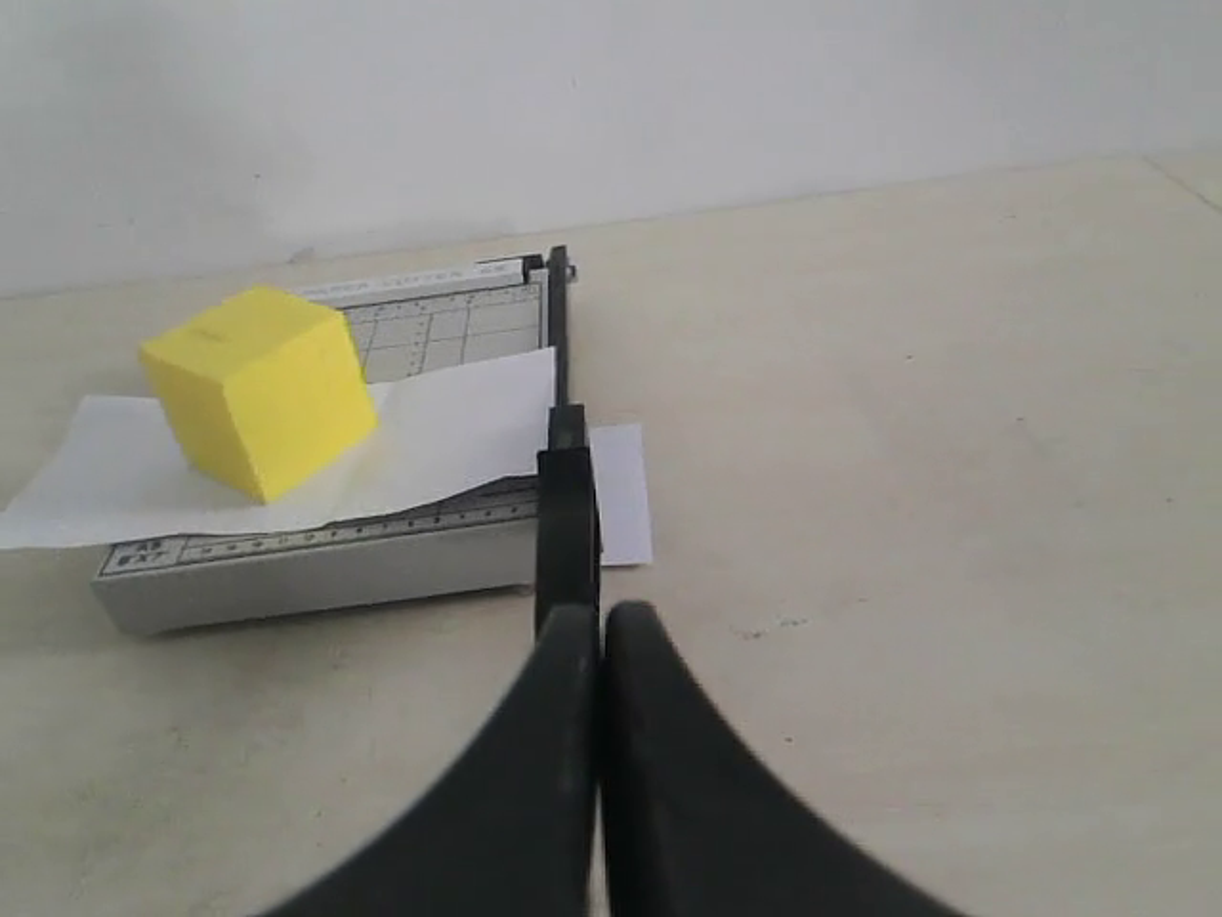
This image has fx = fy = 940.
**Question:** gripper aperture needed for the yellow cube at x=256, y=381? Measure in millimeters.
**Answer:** 87 mm.

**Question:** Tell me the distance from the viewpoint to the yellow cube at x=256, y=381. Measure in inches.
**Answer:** 14.8 in.

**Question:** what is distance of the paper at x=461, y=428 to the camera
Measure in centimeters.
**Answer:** 42.3 cm.

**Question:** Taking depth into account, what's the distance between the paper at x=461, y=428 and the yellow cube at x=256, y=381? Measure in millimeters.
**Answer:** 89 mm.

